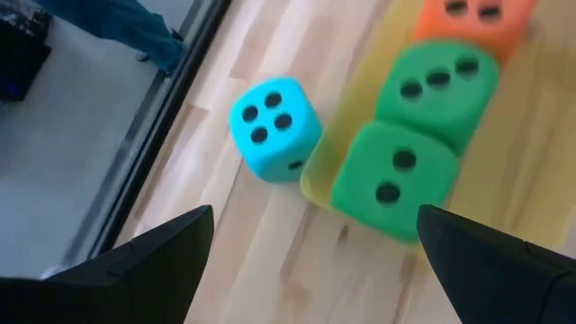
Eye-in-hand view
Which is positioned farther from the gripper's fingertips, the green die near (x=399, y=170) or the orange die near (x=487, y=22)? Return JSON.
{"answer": "orange die"}
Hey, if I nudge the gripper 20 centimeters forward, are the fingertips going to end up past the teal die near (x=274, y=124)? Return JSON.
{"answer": true}
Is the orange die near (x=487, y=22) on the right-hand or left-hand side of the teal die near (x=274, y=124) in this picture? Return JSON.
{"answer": "right"}
